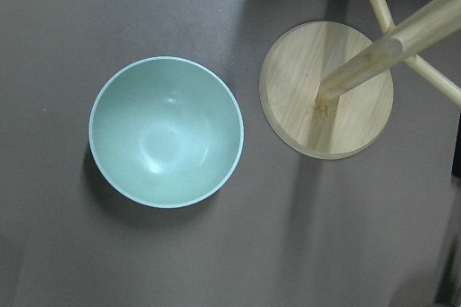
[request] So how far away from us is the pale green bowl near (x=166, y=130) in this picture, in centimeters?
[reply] About 40.9 centimeters from the camera.
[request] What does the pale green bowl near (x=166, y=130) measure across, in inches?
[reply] Just about 5.2 inches.
